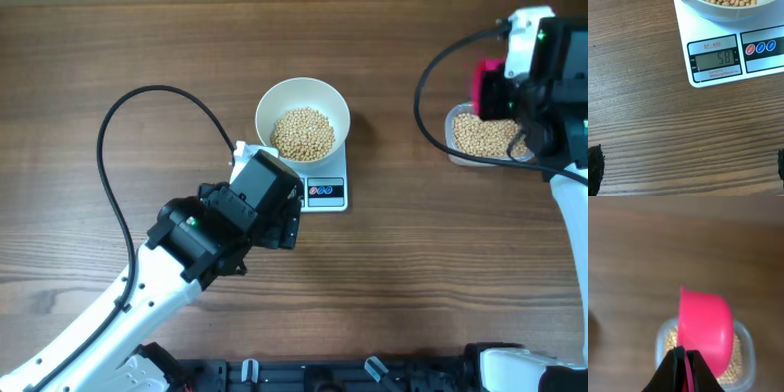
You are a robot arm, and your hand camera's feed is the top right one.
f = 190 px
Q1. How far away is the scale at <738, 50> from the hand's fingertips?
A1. 0.194m, roughly.

